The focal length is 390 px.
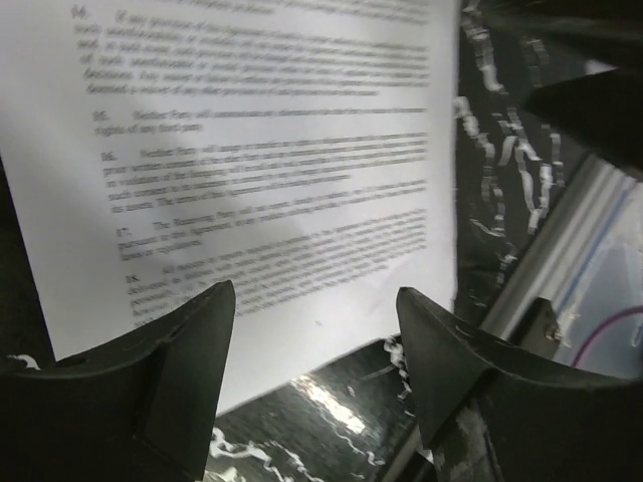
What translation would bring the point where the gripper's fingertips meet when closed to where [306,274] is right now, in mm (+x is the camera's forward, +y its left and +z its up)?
(39, 6, 5)

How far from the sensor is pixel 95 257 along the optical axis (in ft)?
0.44

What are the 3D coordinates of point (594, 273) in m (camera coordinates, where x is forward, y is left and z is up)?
(0.398, -0.278, -0.030)

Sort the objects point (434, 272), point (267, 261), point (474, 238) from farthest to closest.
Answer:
point (474, 238), point (434, 272), point (267, 261)

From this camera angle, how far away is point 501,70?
0.25 metres

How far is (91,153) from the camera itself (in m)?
0.13

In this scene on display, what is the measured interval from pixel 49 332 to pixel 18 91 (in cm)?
7.6

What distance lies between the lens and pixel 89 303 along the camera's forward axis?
0.444ft

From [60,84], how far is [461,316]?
257 mm

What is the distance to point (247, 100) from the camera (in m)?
0.15

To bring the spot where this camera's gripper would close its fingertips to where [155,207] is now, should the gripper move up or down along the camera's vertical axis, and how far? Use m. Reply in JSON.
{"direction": "up", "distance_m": 0.033}

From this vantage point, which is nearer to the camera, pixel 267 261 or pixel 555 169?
pixel 267 261

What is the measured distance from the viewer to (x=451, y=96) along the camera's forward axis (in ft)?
0.74

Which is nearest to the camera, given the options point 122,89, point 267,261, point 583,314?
point 122,89

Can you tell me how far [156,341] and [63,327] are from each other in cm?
6.8

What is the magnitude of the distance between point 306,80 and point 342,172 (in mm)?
44

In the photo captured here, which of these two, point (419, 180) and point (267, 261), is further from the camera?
point (419, 180)

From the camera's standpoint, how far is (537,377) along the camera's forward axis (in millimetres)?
66

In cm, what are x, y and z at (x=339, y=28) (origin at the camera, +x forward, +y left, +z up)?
(17.4, -0.7, 9.6)

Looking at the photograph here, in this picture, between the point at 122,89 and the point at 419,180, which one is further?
the point at 419,180

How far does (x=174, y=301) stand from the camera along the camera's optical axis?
0.501ft

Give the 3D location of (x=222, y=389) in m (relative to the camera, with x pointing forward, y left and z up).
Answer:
(0.172, 0.044, -0.064)

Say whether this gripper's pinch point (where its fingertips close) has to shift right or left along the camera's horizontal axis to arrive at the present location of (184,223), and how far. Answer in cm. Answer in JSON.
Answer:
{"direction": "left", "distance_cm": 5.1}

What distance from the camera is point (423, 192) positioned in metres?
0.23

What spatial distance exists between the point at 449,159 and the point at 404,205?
0.04m

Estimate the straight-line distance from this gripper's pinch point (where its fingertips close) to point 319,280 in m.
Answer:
0.04

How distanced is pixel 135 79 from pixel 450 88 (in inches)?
6.66
